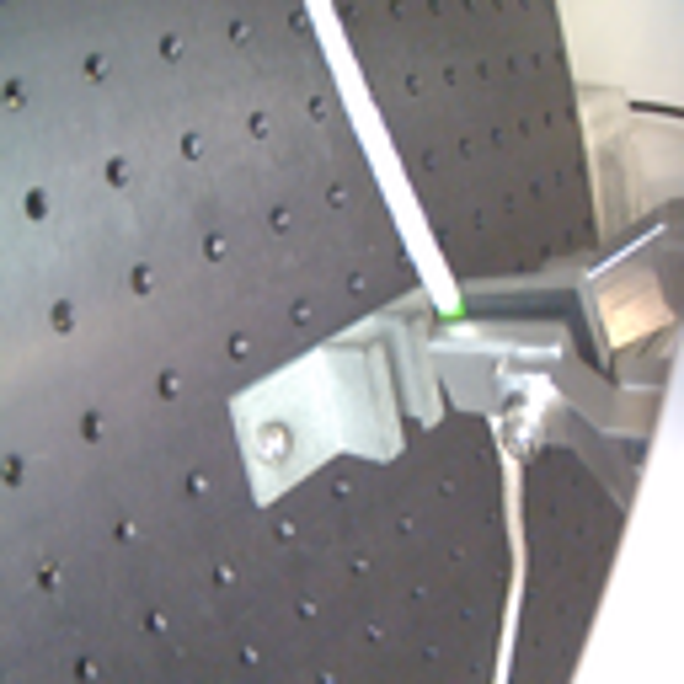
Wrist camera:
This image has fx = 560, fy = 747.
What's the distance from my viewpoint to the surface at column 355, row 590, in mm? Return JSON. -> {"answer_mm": 204}
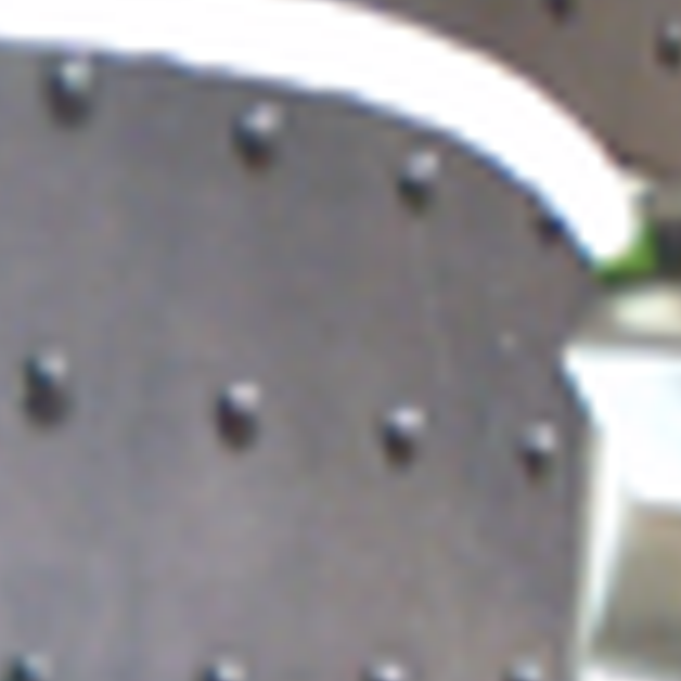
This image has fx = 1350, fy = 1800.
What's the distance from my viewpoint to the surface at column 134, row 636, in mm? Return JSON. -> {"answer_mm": 150}
